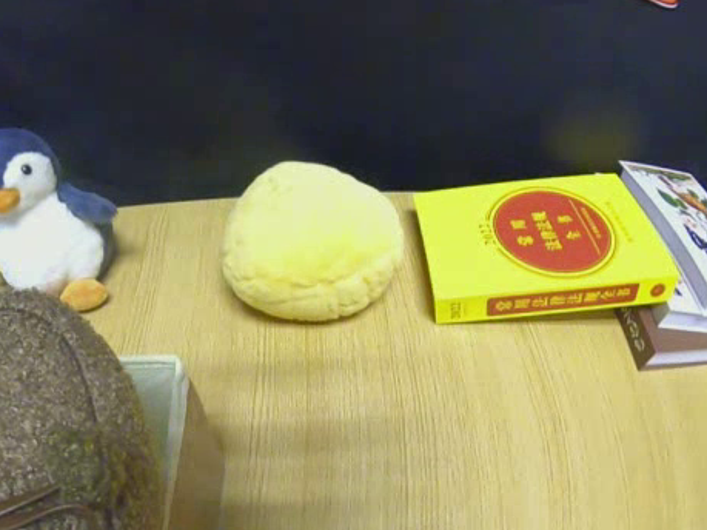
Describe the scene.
A plush penguin, a soft yellow rounded object and some books, one of them bright yellow, are set out against a dark background. In the lower left corner, a fuzzy brown object covers part of an open box.
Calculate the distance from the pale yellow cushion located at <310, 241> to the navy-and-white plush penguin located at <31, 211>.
The distance from the pale yellow cushion located at <310, 241> to the navy-and-white plush penguin located at <31, 211> is 26.9 cm.
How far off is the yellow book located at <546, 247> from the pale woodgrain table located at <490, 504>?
Measured point to point, the pale woodgrain table located at <490, 504> and the yellow book located at <546, 247> are 28.3 cm apart.
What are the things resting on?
They are on a light tabletop with a wood grain.
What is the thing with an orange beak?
It is a plush toy penguin.
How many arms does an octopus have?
Eight arms
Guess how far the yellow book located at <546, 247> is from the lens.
From where the picture was taken, the yellow book located at <546, 247> is about 50.6 cm away.
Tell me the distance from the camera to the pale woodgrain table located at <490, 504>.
The pale woodgrain table located at <490, 504> is at a depth of 36.9 cm.
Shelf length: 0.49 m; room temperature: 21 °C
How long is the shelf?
0.49 m
